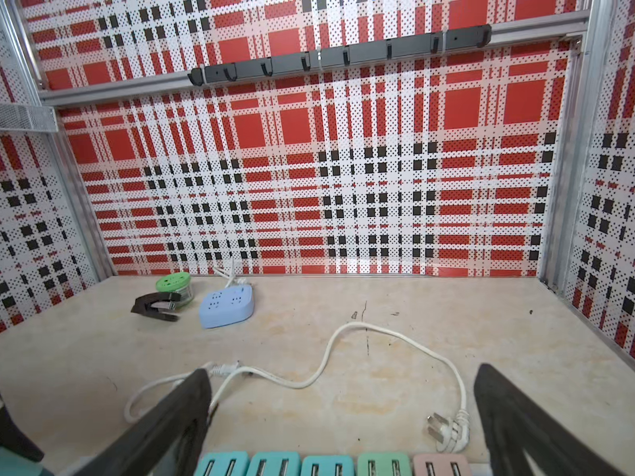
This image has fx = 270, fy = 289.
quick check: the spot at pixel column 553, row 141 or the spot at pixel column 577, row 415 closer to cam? the spot at pixel column 577, row 415
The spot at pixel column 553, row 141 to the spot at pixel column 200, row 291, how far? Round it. 0.83 m
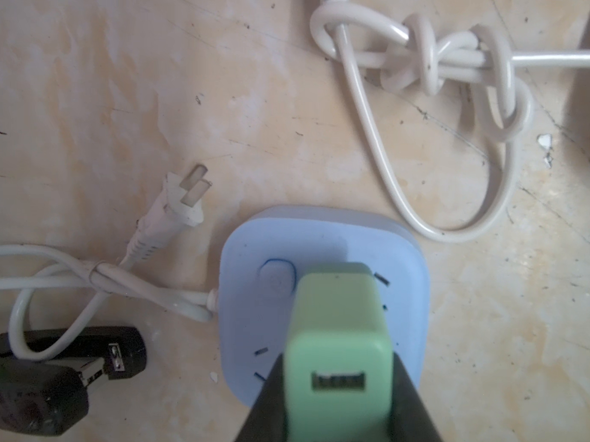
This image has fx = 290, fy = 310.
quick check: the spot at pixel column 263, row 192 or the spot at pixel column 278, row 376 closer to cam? the spot at pixel column 278, row 376
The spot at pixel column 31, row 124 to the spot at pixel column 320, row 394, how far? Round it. 0.22 m
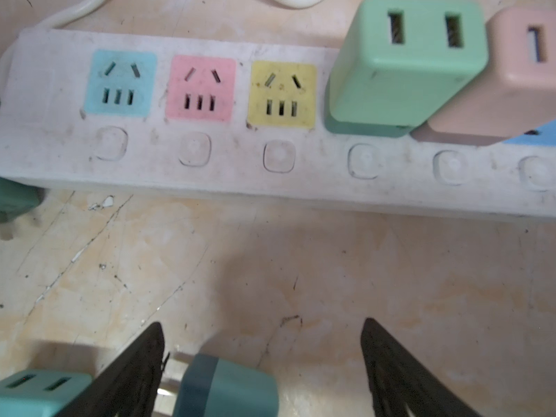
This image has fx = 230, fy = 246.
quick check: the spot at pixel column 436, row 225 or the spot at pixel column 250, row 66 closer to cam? the spot at pixel column 250, row 66
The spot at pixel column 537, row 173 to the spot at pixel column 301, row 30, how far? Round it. 0.15 m
